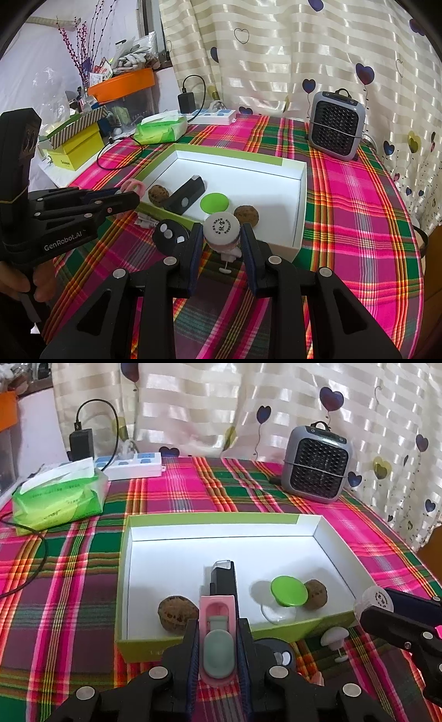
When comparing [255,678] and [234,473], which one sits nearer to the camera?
[255,678]

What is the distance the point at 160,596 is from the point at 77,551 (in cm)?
11.9

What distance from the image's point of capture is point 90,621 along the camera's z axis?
17.4cm

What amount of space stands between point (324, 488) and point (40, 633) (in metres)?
0.46

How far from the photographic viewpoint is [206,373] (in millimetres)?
401

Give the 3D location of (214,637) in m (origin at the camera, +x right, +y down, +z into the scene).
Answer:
(-0.003, 0.044, 0.105)

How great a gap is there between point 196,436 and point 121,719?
0.53 meters

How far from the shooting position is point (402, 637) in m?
0.10

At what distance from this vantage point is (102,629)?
0.563ft

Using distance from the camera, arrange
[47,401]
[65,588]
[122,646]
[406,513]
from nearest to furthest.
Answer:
[122,646], [65,588], [47,401], [406,513]

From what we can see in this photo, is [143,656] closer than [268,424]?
Yes

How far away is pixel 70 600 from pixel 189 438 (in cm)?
42.5

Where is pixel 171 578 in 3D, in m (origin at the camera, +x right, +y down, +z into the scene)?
(-0.047, 0.034, 0.226)

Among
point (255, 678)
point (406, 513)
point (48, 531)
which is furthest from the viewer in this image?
point (406, 513)

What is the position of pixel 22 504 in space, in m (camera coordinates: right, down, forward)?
(-0.270, -0.060, 0.240)

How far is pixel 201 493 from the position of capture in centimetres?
38.2

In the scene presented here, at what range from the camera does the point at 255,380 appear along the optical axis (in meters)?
0.41

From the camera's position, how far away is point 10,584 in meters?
0.18

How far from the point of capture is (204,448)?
0.52 metres

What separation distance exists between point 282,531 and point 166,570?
15.6 cm

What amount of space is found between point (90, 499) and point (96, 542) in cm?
6.2

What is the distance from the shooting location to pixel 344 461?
365mm

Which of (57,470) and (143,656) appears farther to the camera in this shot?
(57,470)
